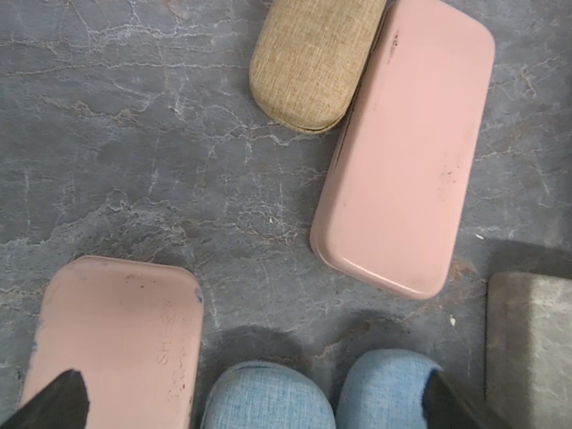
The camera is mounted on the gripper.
| the grey case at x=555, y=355 forward separation from the fingertips along the approach axis | 6.9 cm |
| the grey case lateral displacement relative to the gripper | 15.6 cm to the right |
